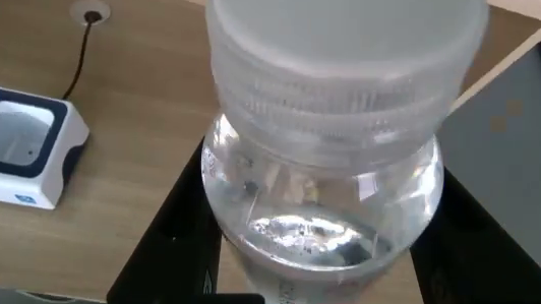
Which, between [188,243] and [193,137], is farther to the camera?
[193,137]

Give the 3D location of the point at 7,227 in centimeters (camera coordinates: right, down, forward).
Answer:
(-29.3, 8.4, 37.2)

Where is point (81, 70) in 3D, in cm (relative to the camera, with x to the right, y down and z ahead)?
(-26.6, -11.5, 47.0)

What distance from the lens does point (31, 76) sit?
45.2cm

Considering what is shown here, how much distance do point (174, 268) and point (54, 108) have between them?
1.227ft

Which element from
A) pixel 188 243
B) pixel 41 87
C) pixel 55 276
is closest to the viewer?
pixel 188 243

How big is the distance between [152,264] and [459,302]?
69 mm

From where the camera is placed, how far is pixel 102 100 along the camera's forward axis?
0.46 meters

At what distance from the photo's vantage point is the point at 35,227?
0.38m

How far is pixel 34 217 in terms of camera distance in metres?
0.38

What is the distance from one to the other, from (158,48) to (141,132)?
5.78 inches

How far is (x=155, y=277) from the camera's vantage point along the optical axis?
73 millimetres

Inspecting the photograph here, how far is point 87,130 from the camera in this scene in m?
0.42

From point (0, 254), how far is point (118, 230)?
0.12 m

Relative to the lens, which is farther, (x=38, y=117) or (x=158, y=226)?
(x=38, y=117)

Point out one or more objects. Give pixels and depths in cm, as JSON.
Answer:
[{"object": "scanner", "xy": [15, 147], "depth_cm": 34.9}]

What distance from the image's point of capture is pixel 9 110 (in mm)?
361

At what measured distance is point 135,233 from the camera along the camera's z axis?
0.39 metres
